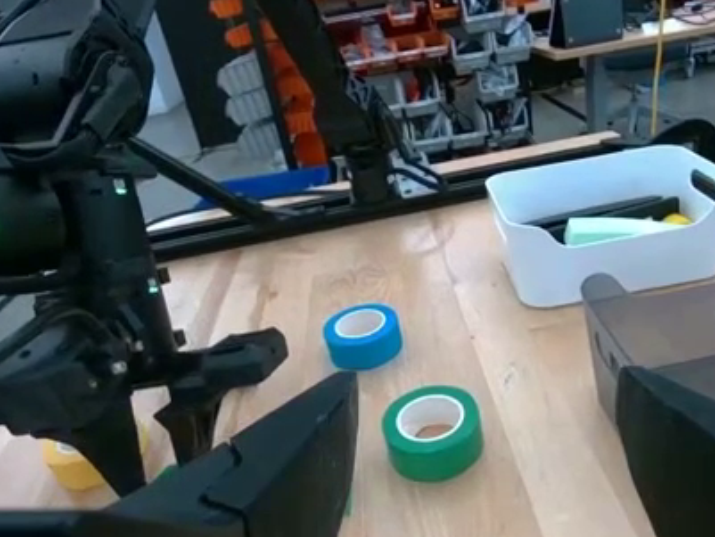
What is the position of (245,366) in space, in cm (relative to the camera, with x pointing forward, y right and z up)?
(32.8, -6.1, -5.5)

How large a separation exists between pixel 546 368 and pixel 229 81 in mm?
2640

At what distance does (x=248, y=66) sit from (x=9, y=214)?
255.2cm

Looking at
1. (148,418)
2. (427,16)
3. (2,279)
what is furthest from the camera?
(427,16)

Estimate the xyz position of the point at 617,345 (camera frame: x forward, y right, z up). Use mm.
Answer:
(296, 141, -41)

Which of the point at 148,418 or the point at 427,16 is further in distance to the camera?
the point at 427,16

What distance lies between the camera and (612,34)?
2095mm

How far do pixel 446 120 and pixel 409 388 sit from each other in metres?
2.016

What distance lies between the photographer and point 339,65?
63.6cm

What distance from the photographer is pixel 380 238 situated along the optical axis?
27.07 inches

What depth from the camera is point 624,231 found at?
46.0 centimetres

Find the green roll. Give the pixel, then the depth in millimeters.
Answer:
(432, 434), 349 millimeters

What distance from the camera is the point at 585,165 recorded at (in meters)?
0.552

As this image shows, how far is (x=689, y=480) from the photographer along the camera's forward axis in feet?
0.243

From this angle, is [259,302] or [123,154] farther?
[259,302]

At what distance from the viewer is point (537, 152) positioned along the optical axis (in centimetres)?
81.3

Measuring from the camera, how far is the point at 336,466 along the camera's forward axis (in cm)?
8.8

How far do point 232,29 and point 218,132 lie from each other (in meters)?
1.954
